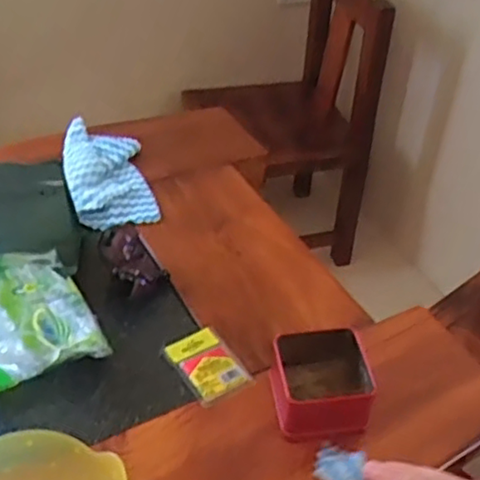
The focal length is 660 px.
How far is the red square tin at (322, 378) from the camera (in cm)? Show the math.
Opposite edges: (322, 330), (322, 438)
Actual size ≈ 11.8 cm
Size in the image = 438 − 330 = 108 px
Distance from the camera = focal length × actual size / size in the image = 660 × 11.8 / 108 = 72.1 cm
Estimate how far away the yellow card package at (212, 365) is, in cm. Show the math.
Opposite edges: (184, 337), (229, 392)
Actual size ≈ 8.2 cm
Size in the image = √((229 − 184)² + (392 − 337)²) = 71 px
Distance from the camera = focal length × actual size / size in the image = 660 × 8.2 / 71 = 76.2 cm
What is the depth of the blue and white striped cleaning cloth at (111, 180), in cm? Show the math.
Opposite edges: (81, 117), (81, 224)
Actual size ≈ 16.7 cm
Size in the image = 224 − 117 = 107 px
Distance from the camera = focal length × actual size / size in the image = 660 × 16.7 / 107 = 103.0 cm
